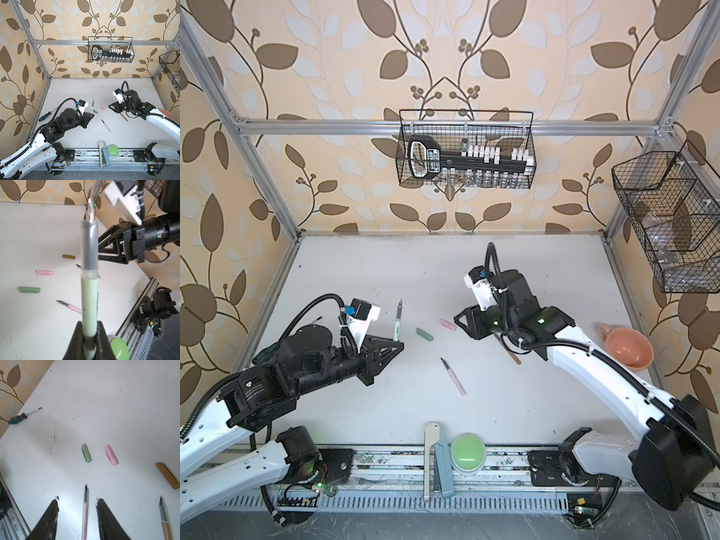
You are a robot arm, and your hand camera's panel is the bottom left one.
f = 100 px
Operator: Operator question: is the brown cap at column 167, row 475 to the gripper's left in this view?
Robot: no
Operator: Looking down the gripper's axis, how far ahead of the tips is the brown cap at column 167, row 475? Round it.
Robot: ~11 centimetres
